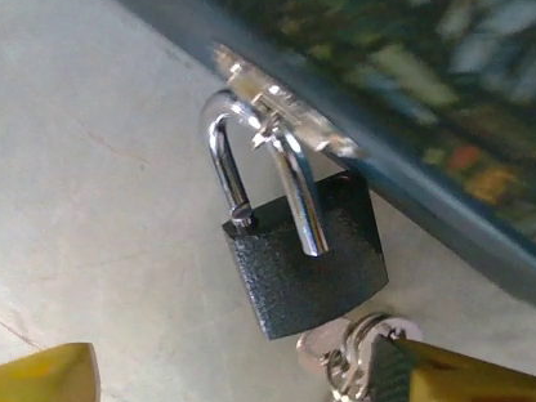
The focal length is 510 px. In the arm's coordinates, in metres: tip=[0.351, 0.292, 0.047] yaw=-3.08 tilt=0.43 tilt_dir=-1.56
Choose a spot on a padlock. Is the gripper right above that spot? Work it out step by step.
Padlock: pixel (304, 248)
Where the gripper would land: (233, 316)
Gap right in the picture: about 0.014 m
Gap up in the picture: about 0.021 m
Picture right, in the arm's axes = (cos(yaw), sin(yaw)) = (cos(-3.08), sin(-3.08)) = (-0.998, -0.062)
Picture up, in the arm's axes = (-sin(yaw), cos(yaw)) = (0.062, -0.998)
Move = gap right * picture right + gap up * picture up = 0.014 * (-0.998, -0.062) + 0.021 * (0.062, -0.998) = (-0.013, -0.022) m
Target = tip + move = (0.351, 0.292) + (-0.013, -0.022) = (0.338, 0.270) m
Distance to move = sqrt((-0.013)^2 + (-0.022)^2) = 0.026 m
Lined up (within 0.02 m)? 0.026 >= 0.02, so no
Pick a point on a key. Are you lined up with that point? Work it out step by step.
Key: pixel (343, 378)
Where the gripper would land: (233, 316)
Gap right in the picture: about 0.027 m
Gap up in the picture: about -0.016 m
Picture right, in the arm's axes = (cos(yaw), sin(yaw)) = (cos(-3.08), sin(-3.08)) = (-0.998, -0.062)
Picture up, in the arm's axes = (-sin(yaw), cos(yaw)) = (0.062, -0.998)
Move = gap right * picture right + gap up * picture up = 0.027 * (-0.998, -0.062) + (-0.016) * (0.062, -0.998) = (-0.028, 0.014) m
Target = tip + move = (0.351, 0.292) + (-0.028, 0.014) = (0.323, 0.306) m
Distance to move = sqrt((-0.028)^2 + 0.014^2) = 0.031 m
Lined up (within 0.02 m)? 0.031 >= 0.02, so no
